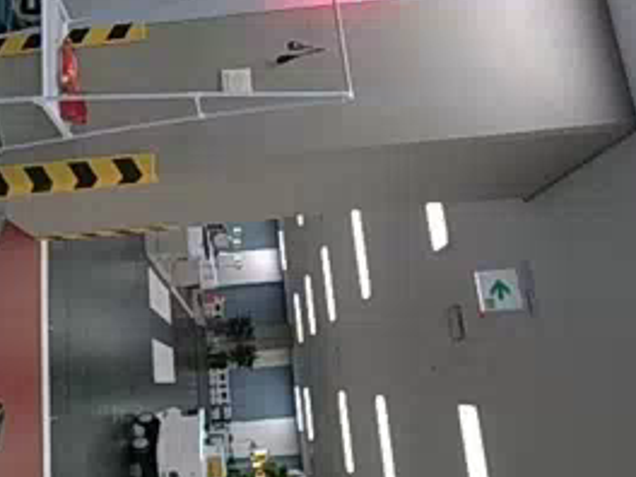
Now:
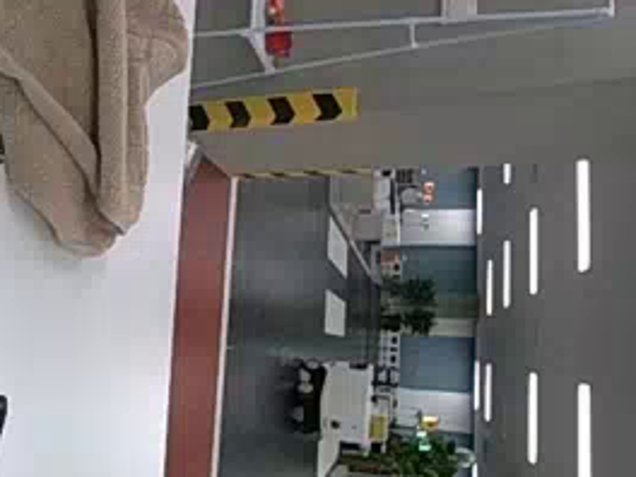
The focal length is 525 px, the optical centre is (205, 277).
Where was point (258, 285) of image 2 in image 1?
[81, 344]
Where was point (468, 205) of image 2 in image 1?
[272, 246]
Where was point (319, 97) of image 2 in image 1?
[119, 162]
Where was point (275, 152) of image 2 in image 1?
[82, 215]
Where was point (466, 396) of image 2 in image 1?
[291, 420]
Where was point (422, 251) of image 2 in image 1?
[238, 290]
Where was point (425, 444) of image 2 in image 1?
[260, 474]
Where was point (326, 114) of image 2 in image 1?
[127, 178]
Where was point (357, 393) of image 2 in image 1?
[191, 440]
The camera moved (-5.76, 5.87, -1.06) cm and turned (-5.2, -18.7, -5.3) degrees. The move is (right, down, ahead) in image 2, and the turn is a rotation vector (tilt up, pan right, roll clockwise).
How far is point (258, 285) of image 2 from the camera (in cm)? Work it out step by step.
In image 1: (81, 344)
Lens distortion: small
With the camera's turn undone = (81, 344) rotated by (5.2, 18.7, 5.3) degrees = (252, 291)
Parallax in x = 252 - 258 = -6 px, too small to triangulate
Depth by eye ≈ 378.4 cm
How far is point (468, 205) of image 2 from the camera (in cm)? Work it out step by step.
In image 1: (272, 246)
Lens distortion: small
With the camera's turn undone = (272, 246) rotated by (5.2, 18.7, 5.3) degrees = (468, 207)
Parallax in y = 207 - 205 = 2 px, too small to triangulate
Depth by eye ≈ 1185.5 cm
